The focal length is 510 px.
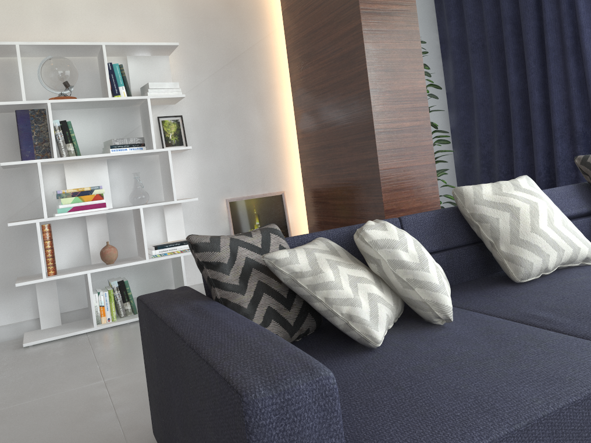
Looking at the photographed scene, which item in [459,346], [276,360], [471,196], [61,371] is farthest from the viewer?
[61,371]

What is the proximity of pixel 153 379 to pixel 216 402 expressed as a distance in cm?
71

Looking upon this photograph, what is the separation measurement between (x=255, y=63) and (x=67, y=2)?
4.63 ft

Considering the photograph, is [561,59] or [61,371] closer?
[61,371]

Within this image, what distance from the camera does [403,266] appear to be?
162 cm

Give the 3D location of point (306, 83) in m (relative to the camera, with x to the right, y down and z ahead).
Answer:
(0.09, -1.04, 3.80)

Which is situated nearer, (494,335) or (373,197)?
(494,335)

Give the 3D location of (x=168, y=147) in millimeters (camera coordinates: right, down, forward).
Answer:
(-917, -538, 3692)

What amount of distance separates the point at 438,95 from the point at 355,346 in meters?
3.74

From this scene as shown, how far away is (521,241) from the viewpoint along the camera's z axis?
1980 mm

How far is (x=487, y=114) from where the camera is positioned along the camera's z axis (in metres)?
4.38

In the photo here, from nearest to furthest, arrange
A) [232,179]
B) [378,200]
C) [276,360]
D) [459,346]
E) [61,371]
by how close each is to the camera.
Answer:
[276,360], [459,346], [61,371], [378,200], [232,179]

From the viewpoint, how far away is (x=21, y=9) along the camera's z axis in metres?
3.27

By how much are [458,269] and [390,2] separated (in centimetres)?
190

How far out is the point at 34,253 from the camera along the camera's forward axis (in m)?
3.38

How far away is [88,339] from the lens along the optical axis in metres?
3.12

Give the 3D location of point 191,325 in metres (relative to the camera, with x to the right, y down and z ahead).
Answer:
(-0.25, 0.25, 1.24)

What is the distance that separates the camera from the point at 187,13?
3757 mm

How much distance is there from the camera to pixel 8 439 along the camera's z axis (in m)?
1.95

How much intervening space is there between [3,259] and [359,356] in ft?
9.09

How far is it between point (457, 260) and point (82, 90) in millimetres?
2716

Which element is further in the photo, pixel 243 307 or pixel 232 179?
pixel 232 179

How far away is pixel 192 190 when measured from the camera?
383 centimetres
